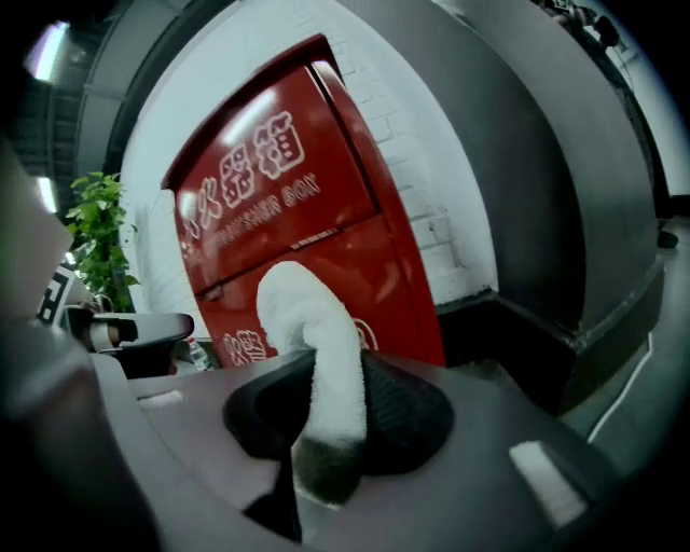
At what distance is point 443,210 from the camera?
0.969ft

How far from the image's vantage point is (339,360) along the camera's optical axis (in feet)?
0.301

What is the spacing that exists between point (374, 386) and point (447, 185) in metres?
0.377

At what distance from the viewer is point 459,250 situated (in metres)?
0.294

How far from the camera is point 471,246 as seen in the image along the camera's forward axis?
0.935 feet

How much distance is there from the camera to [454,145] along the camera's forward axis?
10.43 inches

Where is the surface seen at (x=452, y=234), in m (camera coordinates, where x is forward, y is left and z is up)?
(0.296, -0.223, 0.072)

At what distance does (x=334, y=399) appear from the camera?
0.257 feet

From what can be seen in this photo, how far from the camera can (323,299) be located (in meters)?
0.106

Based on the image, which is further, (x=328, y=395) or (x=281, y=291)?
(x=281, y=291)

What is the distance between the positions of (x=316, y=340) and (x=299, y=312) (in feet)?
0.073

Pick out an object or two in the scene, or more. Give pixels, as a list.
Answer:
- green plant [97,237]

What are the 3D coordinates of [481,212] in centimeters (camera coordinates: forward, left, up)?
(27.0, -28.7, 11.8)

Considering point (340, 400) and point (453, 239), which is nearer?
point (340, 400)

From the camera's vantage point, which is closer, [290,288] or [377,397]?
[377,397]

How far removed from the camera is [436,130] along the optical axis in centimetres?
27.1

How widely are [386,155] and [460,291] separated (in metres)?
0.336
